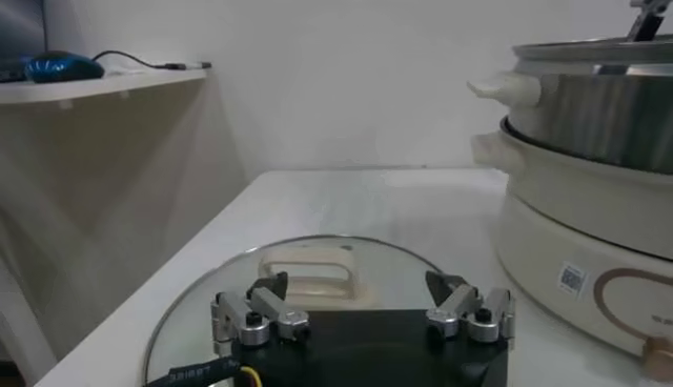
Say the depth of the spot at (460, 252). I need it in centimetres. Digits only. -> 40.4
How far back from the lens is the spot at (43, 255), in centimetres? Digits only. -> 88.6
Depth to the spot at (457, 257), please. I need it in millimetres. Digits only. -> 395
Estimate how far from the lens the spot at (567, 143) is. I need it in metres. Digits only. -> 0.248
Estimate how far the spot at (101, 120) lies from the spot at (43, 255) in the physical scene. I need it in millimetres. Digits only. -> 441
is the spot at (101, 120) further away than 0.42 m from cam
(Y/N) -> Y.
